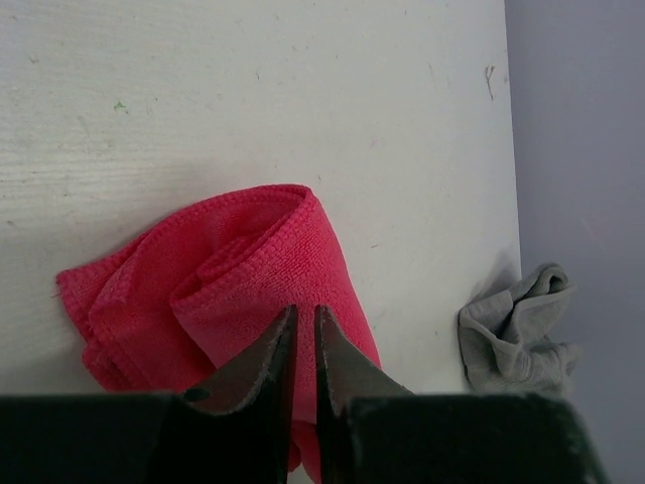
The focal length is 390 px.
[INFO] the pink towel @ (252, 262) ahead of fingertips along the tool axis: 11 mm
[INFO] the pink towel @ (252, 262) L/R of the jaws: left
